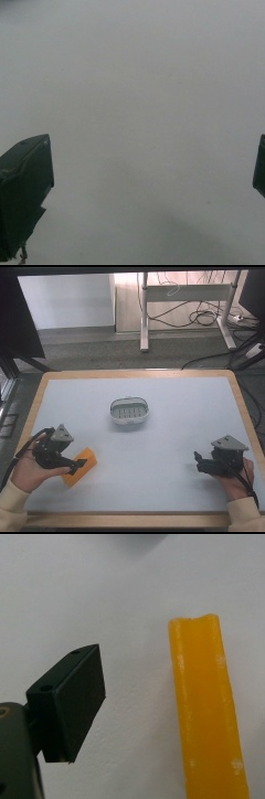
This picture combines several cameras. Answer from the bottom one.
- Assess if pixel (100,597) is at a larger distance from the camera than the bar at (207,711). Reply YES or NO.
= YES.
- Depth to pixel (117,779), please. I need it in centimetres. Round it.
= 18
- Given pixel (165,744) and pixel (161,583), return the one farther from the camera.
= pixel (161,583)
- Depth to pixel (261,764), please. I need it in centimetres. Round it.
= 16
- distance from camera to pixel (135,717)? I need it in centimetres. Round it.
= 19
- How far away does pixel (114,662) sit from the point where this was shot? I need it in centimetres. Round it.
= 20
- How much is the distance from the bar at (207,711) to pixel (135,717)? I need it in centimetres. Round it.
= 8
